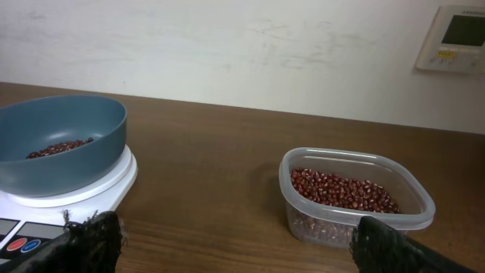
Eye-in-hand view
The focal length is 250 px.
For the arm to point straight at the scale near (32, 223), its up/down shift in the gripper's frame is 121 mm down.
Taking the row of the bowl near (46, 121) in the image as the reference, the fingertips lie below it.
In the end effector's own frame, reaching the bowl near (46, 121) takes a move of 278 mm left, 54 mm down and 250 mm forward.
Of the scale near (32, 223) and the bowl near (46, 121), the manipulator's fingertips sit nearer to the scale.
